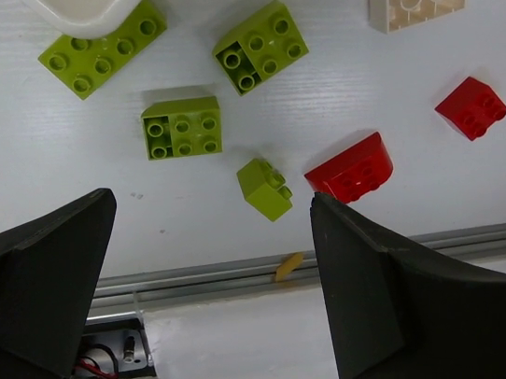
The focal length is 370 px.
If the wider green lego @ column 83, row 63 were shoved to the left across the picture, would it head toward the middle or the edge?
the edge
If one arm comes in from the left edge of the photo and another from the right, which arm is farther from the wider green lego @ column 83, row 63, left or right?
right
